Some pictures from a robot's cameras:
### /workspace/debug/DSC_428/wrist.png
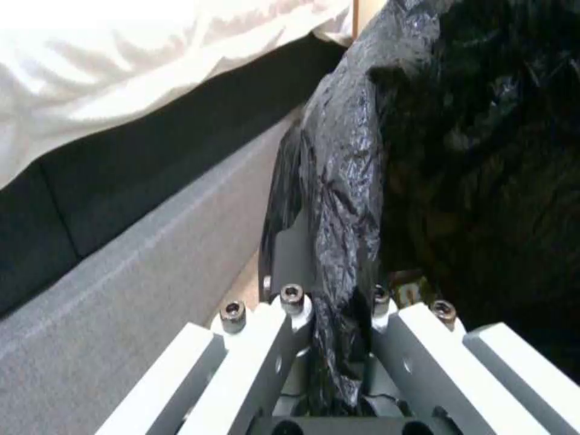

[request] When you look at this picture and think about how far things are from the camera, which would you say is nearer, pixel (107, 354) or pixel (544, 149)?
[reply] pixel (544, 149)
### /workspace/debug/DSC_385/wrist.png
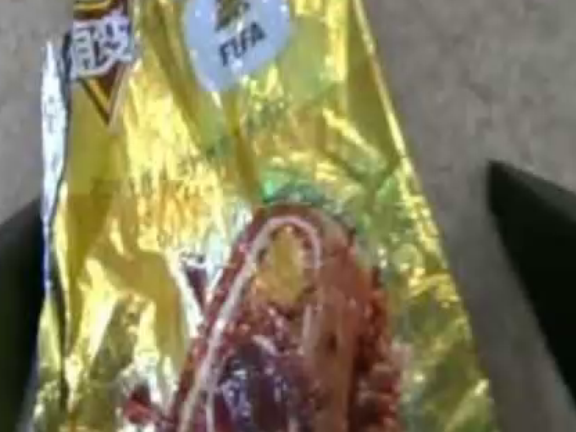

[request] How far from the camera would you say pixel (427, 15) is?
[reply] 13.8 cm
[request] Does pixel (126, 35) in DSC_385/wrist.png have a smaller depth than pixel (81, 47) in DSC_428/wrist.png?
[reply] yes
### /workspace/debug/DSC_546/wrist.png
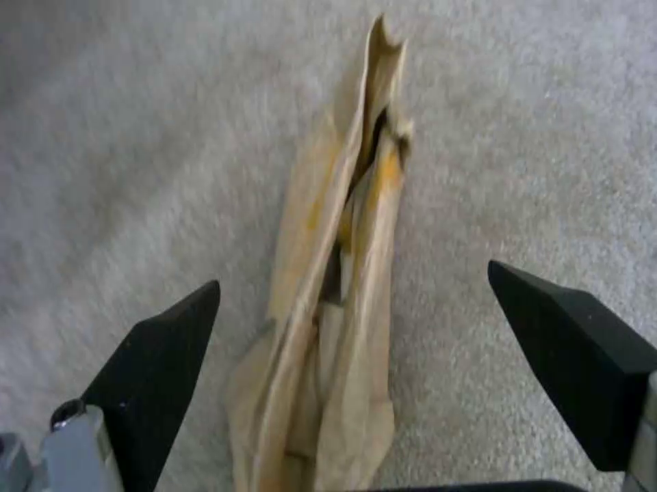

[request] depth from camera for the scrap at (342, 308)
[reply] 13.9 cm
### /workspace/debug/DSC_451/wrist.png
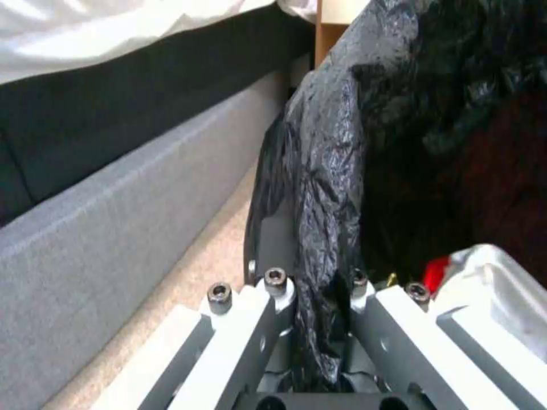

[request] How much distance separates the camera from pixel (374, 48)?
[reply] 12.1 cm
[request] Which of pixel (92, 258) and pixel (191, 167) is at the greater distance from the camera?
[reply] pixel (191, 167)
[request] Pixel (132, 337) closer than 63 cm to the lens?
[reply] yes
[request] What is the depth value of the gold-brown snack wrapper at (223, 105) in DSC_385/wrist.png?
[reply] 11.5 cm
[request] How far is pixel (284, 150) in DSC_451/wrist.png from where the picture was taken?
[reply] 13.7 cm
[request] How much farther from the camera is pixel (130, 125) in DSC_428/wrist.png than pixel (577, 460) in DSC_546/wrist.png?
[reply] 18.5 cm
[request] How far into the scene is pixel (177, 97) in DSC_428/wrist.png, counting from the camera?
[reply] 37.7 cm
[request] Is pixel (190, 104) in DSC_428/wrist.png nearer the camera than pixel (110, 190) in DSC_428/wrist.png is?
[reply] no
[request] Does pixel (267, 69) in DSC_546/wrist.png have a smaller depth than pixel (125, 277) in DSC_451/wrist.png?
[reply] yes
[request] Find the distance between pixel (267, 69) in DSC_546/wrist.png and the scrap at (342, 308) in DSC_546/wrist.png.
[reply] 14.5 cm
